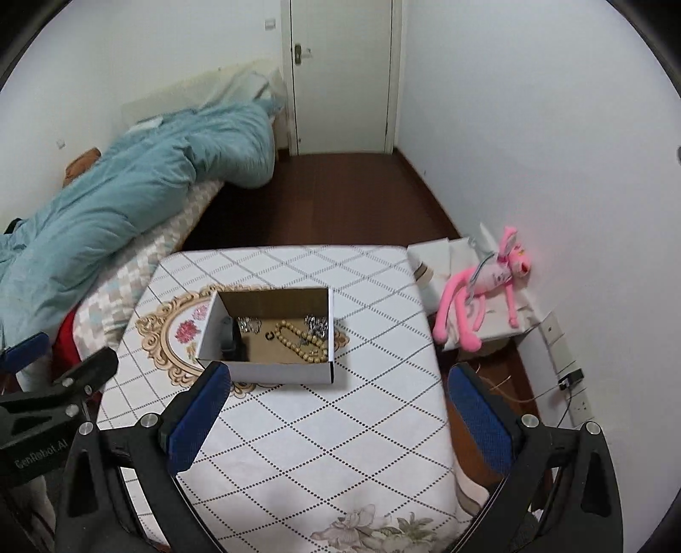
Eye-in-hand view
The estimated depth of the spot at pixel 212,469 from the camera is 26.1 centimetres.
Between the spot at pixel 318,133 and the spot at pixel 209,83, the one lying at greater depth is the spot at pixel 318,133.
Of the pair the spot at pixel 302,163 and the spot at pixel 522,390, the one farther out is the spot at pixel 302,163.
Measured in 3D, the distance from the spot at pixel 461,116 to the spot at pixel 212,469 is 147.8 centimetres.
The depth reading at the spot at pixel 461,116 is 95.3 centimetres.
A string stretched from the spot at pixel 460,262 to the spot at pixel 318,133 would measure 184.2 centimetres.
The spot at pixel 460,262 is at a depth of 88.3 centimetres.
